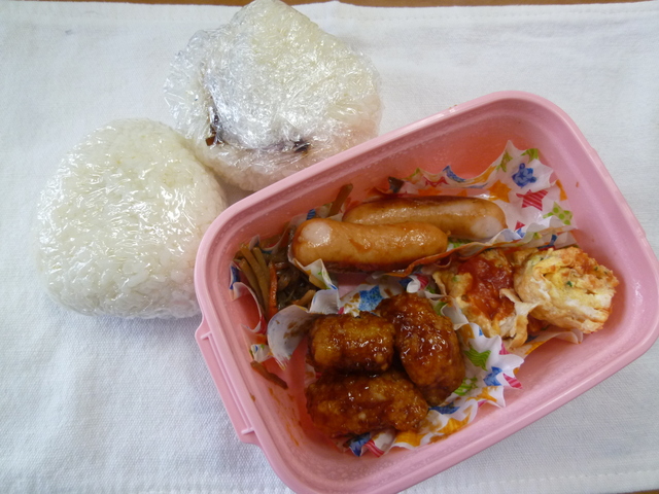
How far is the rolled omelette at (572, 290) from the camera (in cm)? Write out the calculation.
Opposite edges: (514, 284), (618, 284)
Real size ≈ 5.0 cm
Size in the image = 618 - 514 = 104 px
Focal length ≈ 460 px
Distance from the camera = focal length · real size / size in the image = 460 · 5.0 / 104 = 22.1 cm
